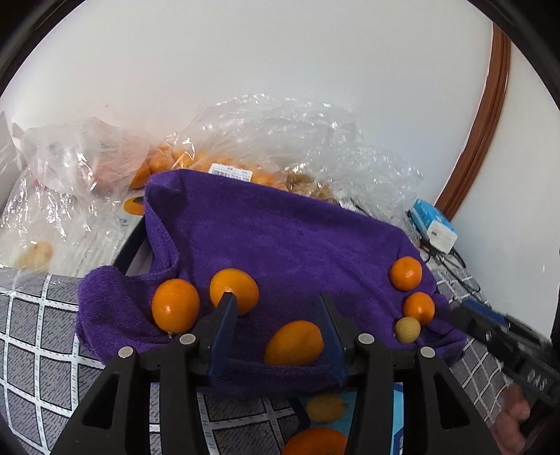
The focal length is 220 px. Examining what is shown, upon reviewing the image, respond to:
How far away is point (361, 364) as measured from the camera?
69mm

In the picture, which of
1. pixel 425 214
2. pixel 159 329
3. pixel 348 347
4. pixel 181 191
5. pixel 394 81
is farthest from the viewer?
pixel 425 214

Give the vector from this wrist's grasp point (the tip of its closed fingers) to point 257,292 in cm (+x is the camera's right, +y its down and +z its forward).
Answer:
(-1.3, 0.1, 1.9)

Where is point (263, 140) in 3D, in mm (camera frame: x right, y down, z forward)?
(-19, -150, 295)

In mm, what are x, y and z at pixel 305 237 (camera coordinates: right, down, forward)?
(34, -4, 252)

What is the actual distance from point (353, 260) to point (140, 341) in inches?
9.15

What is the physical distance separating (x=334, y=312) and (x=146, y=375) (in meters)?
0.090

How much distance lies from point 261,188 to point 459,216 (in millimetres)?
644

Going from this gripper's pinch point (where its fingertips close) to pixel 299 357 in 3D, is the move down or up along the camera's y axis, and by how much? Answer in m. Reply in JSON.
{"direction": "down", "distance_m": 0.035}

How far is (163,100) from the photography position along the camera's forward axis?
0.259 meters

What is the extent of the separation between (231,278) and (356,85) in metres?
0.400

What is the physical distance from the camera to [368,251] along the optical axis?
0.898ft

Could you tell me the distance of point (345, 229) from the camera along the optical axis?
0.921 feet

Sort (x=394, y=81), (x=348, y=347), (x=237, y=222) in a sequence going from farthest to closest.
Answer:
(x=394, y=81), (x=237, y=222), (x=348, y=347)

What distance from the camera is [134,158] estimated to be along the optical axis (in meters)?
0.198

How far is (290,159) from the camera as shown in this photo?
1.033ft

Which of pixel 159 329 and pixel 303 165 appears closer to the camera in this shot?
pixel 159 329

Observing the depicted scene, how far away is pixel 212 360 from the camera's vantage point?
68 millimetres

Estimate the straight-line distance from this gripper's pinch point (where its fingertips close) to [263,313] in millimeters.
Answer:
36

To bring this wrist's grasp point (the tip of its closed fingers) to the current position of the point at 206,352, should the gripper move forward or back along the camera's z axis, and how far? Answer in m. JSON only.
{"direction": "back", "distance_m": 0.062}

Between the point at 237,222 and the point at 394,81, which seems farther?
the point at 394,81

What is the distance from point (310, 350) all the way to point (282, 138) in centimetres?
29.3

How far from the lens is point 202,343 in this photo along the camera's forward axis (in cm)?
7.3

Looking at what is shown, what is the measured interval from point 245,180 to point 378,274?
204mm

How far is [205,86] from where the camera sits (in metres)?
0.266

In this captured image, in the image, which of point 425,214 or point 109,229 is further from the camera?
point 425,214

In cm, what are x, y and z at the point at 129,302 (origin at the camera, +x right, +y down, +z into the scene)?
(-8.8, 3.7, 10.4)
